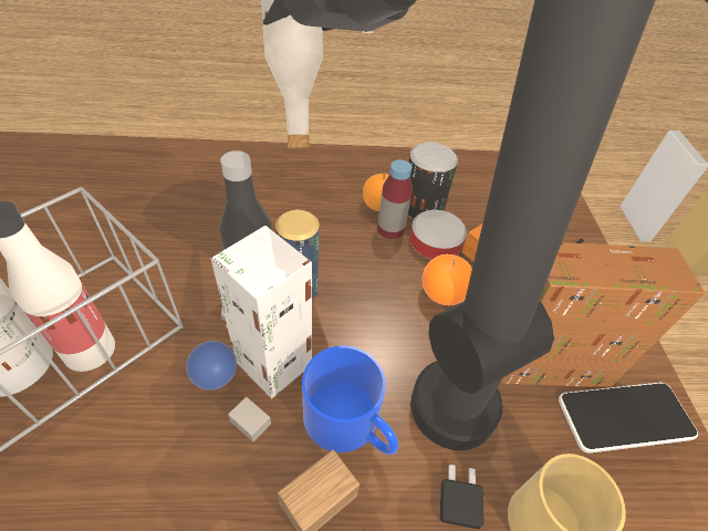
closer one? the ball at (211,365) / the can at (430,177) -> ball
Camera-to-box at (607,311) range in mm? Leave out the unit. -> 480
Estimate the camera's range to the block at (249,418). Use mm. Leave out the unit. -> 525
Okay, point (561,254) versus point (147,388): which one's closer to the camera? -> point (561,254)
